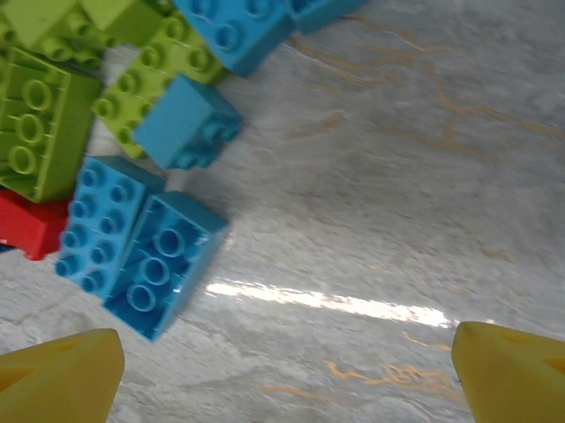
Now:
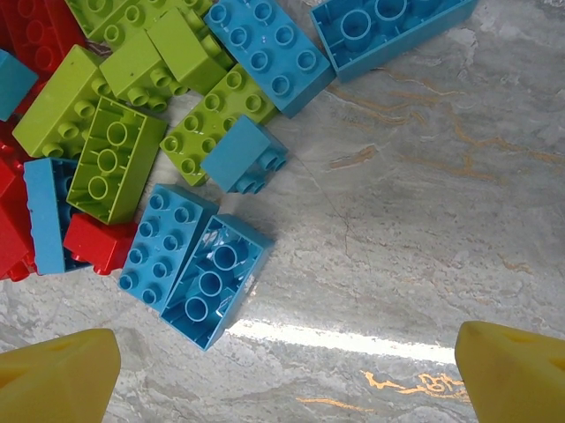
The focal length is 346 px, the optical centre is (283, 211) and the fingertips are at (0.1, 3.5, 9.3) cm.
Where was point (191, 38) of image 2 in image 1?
out of view
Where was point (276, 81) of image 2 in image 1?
[221, 32]
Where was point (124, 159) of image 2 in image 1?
[48, 126]
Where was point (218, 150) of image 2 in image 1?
[151, 118]
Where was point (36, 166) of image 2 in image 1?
out of view
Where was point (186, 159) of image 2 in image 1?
[123, 127]
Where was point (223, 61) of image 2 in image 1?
[160, 4]
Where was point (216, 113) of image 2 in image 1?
[155, 71]
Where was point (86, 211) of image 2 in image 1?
[10, 188]
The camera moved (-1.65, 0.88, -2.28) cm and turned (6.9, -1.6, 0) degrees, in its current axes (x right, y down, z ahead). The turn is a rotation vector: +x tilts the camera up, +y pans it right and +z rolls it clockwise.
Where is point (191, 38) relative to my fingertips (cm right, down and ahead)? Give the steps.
Match in image 1: out of view, so can't triangulate
Depth by eye ≈ 16.0 cm
Right of the camera = (x - centre x) × depth / focal length = (191 - 283) × 16.0 / 346 = -4.3 cm
Down from the camera = (y - centre y) × depth / focal length = (38 - 211) × 16.0 / 346 = -8.0 cm
Offset = (right, down, depth) - fingertips = (-4.3, -8.0, 16.0) - (0.1, 3.5, 9.3) = (-4.4, -11.5, 6.7) cm
Between the fingers? no
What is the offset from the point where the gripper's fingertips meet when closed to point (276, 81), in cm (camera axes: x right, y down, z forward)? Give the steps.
Match in image 1: (221, 32)
Lens distortion: small
With the camera's turn undone = (221, 32) rotated by (-6.9, 1.6, 0) degrees = (234, 83)
Disparity in x = 234 - 276 = -42 px
Pixels from centre = 234 - 283 = -49 px
Depth = (focal length × move right - pixels from centre × move ahead) / disparity = (346 × (-1.65) - (-49) × (-2.28)) / (-42) = (-570.9 - 111.72) / (-42) = -682.62 / (-42) = 16.3 cm
Right of the camera = (x - centre x) × depth / focal length = (276 - 283) × 16.3 / 346 = -0.3 cm
Down from the camera = (y - centre y) × depth / focal length = (81 - 211) × 16.3 / 346 = -6.1 cm
Offset = (right, down, depth) - fingertips = (-0.3, -6.1, 16.3) - (0.1, 3.5, 9.3) = (-0.4, -9.6, 7.0) cm
Between the fingers? no
